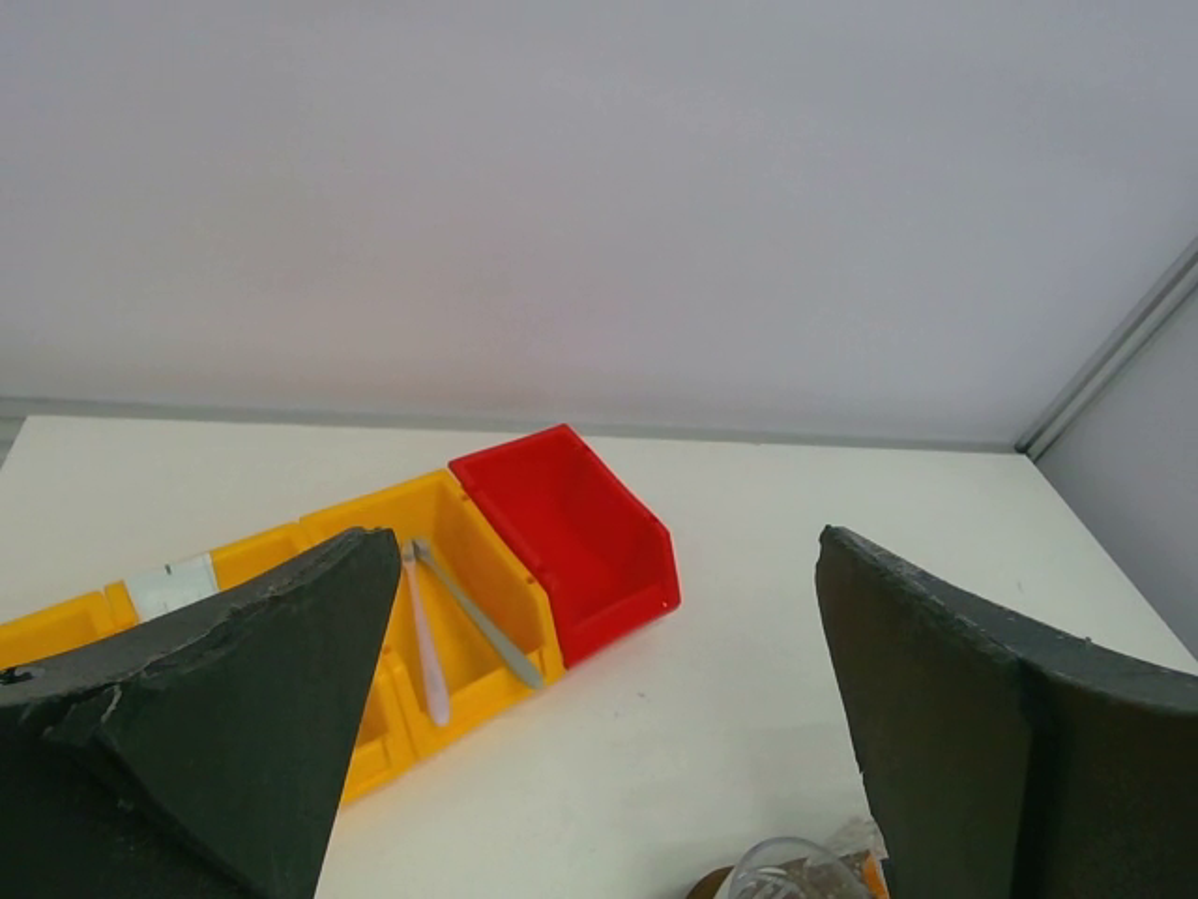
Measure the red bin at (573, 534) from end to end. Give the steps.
Actual size ≈ 18.2 cm
Endpoints: (523, 439), (634, 627)
Size in pixels = √((634 - 523)² + (627 - 439)²) = 218 px
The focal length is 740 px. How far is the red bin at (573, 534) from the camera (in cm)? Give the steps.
Depth = focal length × actual size / size in pixels = 740 × 18.2 / 218 = 61.8 cm
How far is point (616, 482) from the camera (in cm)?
61.7
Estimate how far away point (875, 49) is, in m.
0.58
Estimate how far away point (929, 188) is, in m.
0.68
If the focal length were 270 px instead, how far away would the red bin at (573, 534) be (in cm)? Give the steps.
Depth = focal length × actual size / size in pixels = 270 × 18.2 / 218 = 22.5 cm
